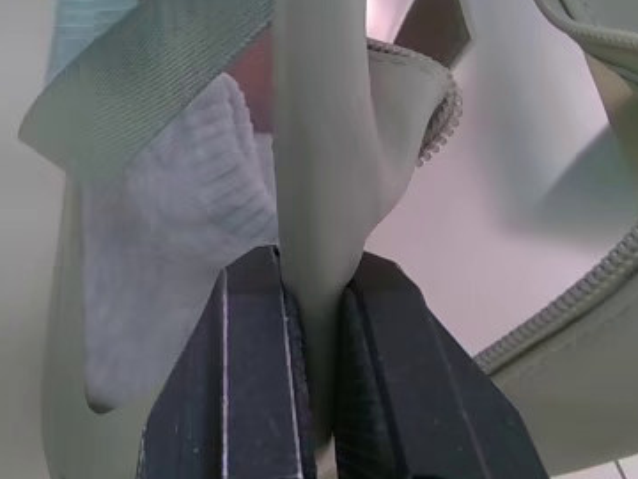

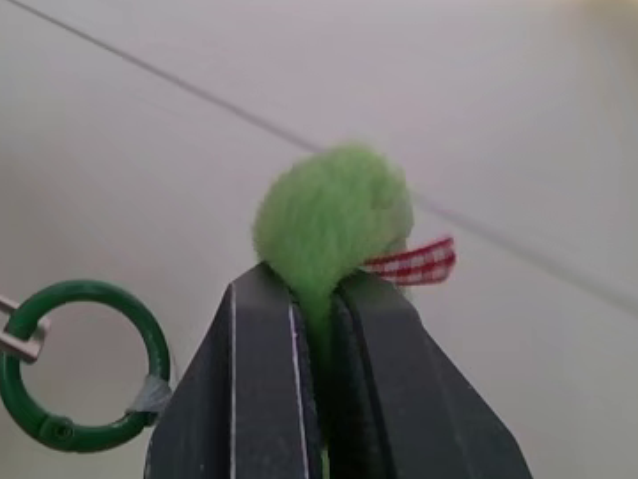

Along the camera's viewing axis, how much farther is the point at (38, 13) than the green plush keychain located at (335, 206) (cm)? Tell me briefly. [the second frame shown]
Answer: Roughly 20.5cm farther from the camera.
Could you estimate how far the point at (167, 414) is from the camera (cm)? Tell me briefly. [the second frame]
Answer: Somewhere near 6.6cm.
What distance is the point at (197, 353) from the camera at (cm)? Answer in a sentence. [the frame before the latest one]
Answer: Its depth is about 6.7cm.
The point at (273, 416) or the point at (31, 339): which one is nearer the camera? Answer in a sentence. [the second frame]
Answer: The nearer one is the point at (273, 416).
